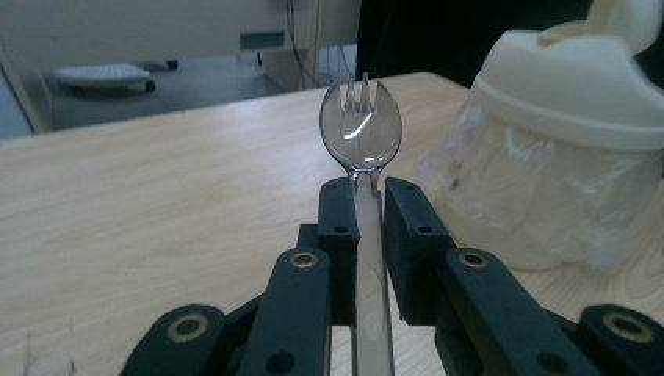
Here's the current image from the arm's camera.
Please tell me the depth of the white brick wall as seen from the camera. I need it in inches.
white brick wall not visible
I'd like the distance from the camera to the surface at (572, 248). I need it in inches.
10.4
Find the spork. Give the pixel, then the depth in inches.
(362, 130), 4.9 inches
